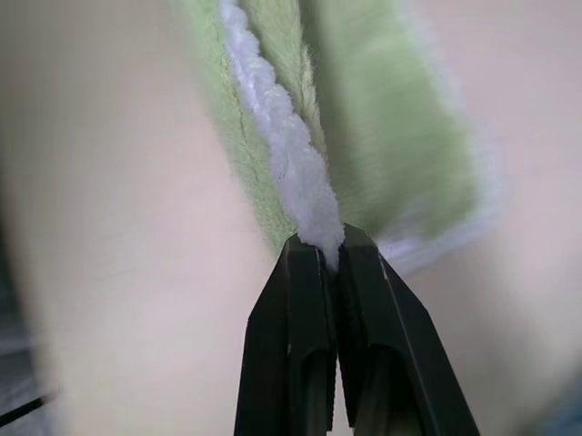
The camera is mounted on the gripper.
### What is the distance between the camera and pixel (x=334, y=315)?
7.3 centimetres

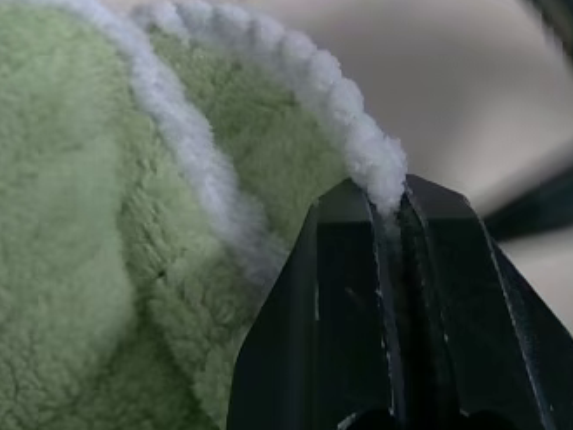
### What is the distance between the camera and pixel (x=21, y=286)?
8.9 centimetres

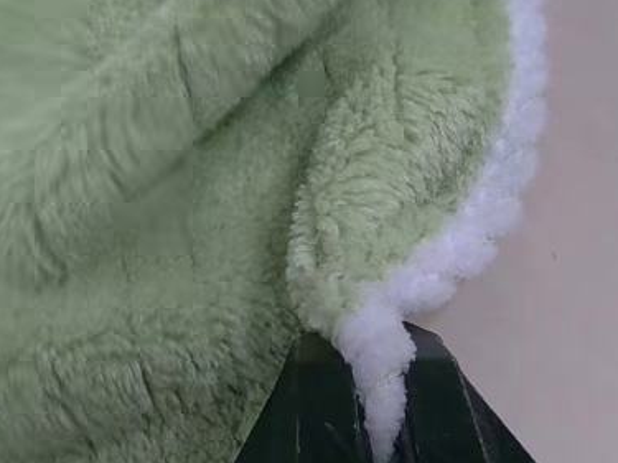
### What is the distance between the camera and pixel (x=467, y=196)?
9.0 centimetres

